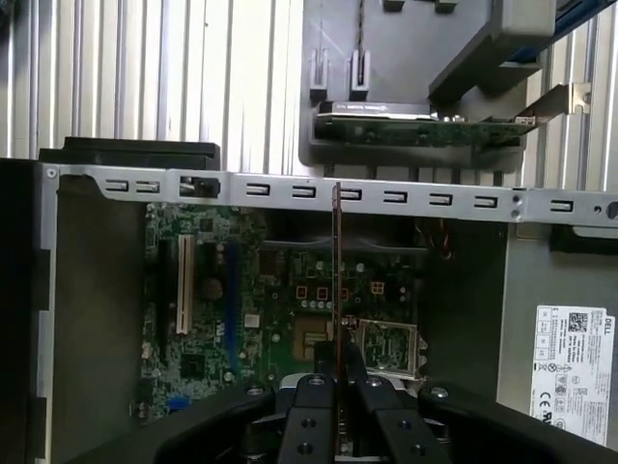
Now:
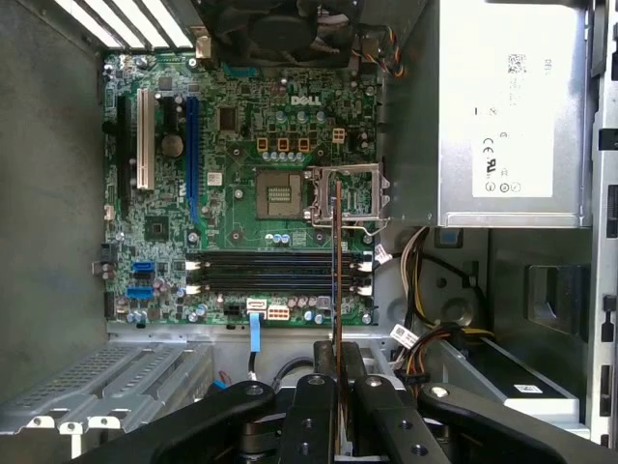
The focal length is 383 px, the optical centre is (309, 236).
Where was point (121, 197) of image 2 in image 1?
[159, 336]
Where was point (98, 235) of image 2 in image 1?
[135, 372]
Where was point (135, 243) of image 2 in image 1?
[171, 379]
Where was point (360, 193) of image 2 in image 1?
[395, 340]
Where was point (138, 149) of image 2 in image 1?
[179, 296]
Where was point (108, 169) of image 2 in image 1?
[147, 306]
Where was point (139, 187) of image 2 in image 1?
[178, 331]
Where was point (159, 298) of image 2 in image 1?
hidden
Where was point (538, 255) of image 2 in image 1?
hidden
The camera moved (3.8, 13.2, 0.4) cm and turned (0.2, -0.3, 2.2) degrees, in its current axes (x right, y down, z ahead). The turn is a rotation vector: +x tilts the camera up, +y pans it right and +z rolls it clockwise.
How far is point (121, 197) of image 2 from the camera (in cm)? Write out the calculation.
Match in image 1: (159, 336)
Lens distortion: small
Without the rotation = (159, 336) rotated by (-0.2, 0.3, -2.2) degrees = (165, 343)
Disparity in y = 343 - 197 = 146 px
Pixels from centre = 343 - 236 = 107 px
Depth = (focal length × move down - pixels from centre × move ahead) / disparity = (383 × 13.2 - 107 × 0.4) / 146 = (5055.6 - 42.8) / 146 = 5012.8 / 146 = 34.3 cm
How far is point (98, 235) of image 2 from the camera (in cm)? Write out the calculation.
Match in image 1: (135, 372)
Lens distortion: small
Without the rotation = (135, 372) rotated by (-0.2, 0.3, -2.2) degrees = (143, 380)
Disparity in y = 380 - 235 = 145 px
Pixels from centre = 380 - 236 = 144 px
Depth = (focal length × move down - pixels from centre × move ahead) / disparity = (383 × 13.2 - 144 × 0.4) / 145 = (5055.6 - 57.6) / 145 = 4998 / 145 = 34.5 cm
